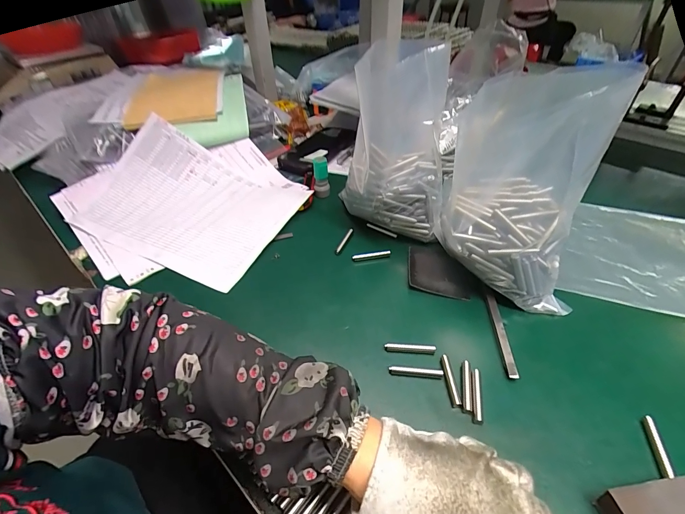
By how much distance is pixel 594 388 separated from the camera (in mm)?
314

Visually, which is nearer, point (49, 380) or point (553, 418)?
point (49, 380)

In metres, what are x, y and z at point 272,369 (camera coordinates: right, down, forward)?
(-0.046, 0.074, 0.229)

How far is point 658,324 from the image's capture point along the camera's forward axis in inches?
14.20

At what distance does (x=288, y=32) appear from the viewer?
1.860 metres

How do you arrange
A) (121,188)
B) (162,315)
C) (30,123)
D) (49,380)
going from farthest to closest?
1. (30,123)
2. (121,188)
3. (162,315)
4. (49,380)

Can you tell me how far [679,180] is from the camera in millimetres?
603

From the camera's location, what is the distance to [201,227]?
49.6 cm

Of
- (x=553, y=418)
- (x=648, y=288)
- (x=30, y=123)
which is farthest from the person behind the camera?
(x=30, y=123)

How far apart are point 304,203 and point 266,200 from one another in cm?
6.4

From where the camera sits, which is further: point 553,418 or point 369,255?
point 369,255

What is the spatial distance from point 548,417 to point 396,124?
36.4 centimetres

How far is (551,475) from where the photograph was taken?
0.261m

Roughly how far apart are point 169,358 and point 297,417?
0.089 meters

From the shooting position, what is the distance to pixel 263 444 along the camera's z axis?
0.204 meters

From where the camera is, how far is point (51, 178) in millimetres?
590

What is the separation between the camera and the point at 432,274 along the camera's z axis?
0.411 metres

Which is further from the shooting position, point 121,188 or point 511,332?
point 121,188

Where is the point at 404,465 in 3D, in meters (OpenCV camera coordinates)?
(0.036, 0.121, 0.201)

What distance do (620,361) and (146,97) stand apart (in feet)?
3.318

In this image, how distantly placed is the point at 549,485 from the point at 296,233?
0.377 metres

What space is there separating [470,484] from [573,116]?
0.887 ft

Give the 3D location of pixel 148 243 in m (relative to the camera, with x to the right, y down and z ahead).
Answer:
(-0.266, -0.019, 0.473)
